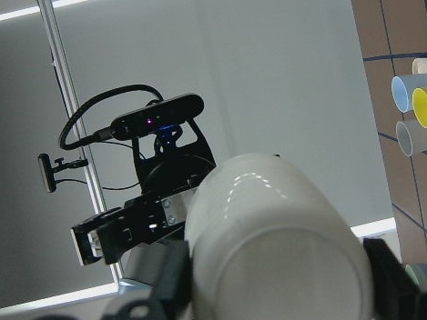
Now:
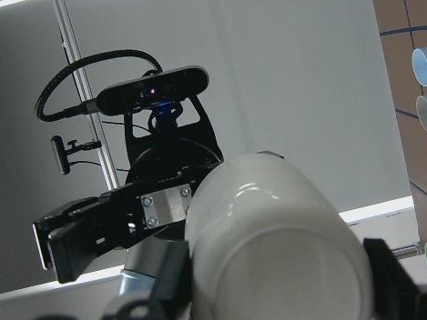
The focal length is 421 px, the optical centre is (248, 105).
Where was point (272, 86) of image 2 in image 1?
[259, 107]
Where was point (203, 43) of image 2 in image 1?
[192, 63]
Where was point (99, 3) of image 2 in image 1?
[90, 22]
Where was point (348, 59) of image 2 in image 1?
[333, 82]
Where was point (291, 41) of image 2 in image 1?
[278, 63]
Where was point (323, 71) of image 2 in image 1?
[309, 93]
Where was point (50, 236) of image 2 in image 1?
moved
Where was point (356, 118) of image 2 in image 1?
[341, 140]
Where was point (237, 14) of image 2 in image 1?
[225, 35]
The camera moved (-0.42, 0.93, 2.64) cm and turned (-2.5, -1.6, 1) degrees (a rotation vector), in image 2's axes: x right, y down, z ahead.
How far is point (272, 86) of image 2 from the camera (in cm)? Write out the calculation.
Same point in image 1: (259, 107)
Lens distortion: small
With the camera's turn undone = (259, 107) rotated by (2.5, 1.6, -1) degrees = (271, 88)
Shift in y = 88 - 86 = 2 px, too small to triangulate
Depth by eye ~ 204.1 cm
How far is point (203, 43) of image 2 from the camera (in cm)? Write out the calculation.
Same point in image 1: (192, 63)
Lens distortion: small
With the camera's turn undone = (192, 63) rotated by (2.5, 1.6, -1) degrees = (203, 45)
Shift in y = 45 - 43 = 2 px, too small to triangulate
Depth by eye ~ 202.4 cm
